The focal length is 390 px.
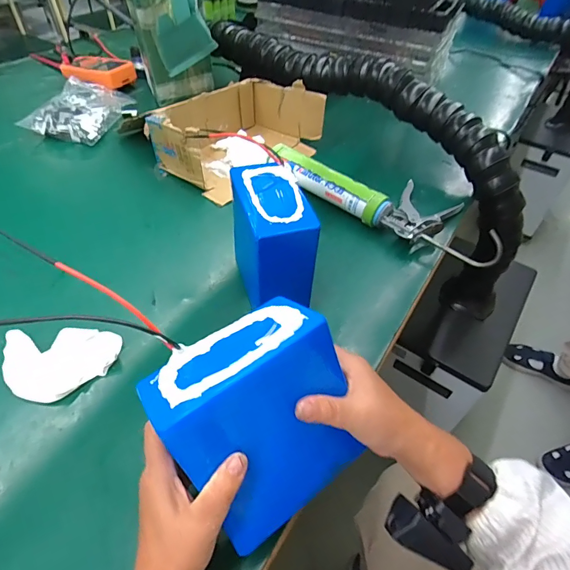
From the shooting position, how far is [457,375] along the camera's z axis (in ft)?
2.624

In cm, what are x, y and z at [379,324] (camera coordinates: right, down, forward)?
(12.3, 5.2, 50.5)

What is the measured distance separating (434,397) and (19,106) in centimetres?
116.4

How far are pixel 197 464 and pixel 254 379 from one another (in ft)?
0.221

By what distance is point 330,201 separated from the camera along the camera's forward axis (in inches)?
25.50

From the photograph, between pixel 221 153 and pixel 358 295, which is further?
pixel 221 153

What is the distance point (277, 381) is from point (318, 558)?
2.894 ft

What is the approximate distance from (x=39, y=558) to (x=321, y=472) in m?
0.251

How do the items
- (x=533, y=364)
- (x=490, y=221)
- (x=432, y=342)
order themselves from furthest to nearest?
1. (x=533, y=364)
2. (x=432, y=342)
3. (x=490, y=221)

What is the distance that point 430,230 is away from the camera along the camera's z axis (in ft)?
1.946

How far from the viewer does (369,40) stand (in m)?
0.902

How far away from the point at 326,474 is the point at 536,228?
1.900 metres

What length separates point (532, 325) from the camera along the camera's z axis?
4.354 ft

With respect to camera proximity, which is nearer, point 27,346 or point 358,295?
point 27,346

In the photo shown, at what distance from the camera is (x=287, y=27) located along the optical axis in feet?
3.231

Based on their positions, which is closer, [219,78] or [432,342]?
[432,342]

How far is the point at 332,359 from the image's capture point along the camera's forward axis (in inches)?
12.11

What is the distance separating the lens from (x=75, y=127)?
0.770 m

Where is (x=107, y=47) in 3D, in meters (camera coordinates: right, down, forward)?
(-0.499, -0.669, 1.099)

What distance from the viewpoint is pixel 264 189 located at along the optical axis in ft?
1.473

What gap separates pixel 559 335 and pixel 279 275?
1234mm

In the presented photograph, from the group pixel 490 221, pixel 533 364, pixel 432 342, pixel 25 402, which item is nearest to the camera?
pixel 25 402

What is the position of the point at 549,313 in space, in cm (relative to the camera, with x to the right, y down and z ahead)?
(84.9, 9.2, 125.1)
